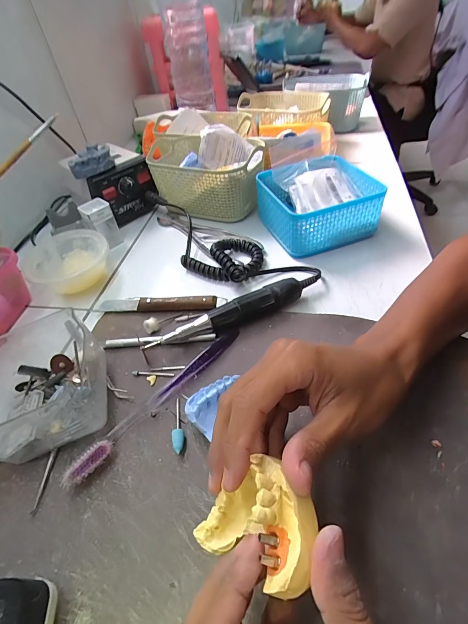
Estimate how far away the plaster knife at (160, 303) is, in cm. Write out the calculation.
Edge pixels: (99, 305), (225, 303)
True span parallel to the image plane ≈ 14.4 cm
Span in the image = √((225 − 99)² + (305 − 303)²) = 126 px
Focal length ≈ 330 px
Depth = focal length × true span / span in the image = 330 × 14.4 / 126 = 37.7 cm
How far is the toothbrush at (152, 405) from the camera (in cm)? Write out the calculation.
Edge pixels: (62, 487), (231, 331)
True span parallel to the image plane ≈ 20.3 cm
Span in the image = √((231 − 62)² + (487 − 331)²) = 230 px
Depth = focal length × true span / span in the image = 330 × 20.3 / 230 = 29.1 cm
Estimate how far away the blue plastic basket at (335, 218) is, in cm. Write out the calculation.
Edge pixels: (256, 196), (385, 196)
True span parallel to the image plane ≈ 17.4 cm
Span in the image = 385 − 256 = 129 px
Depth = focal length × true span / span in the image = 330 × 17.4 / 129 = 44.5 cm
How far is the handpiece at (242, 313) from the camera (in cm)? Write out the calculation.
Edge pixels: (146, 347), (321, 273)
True span parallel to the image plane ≈ 19.9 cm
Span in the image = √((321 − 146)² + (347 − 273)²) = 190 px
Depth = focal length × true span / span in the image = 330 × 19.9 / 190 = 34.6 cm
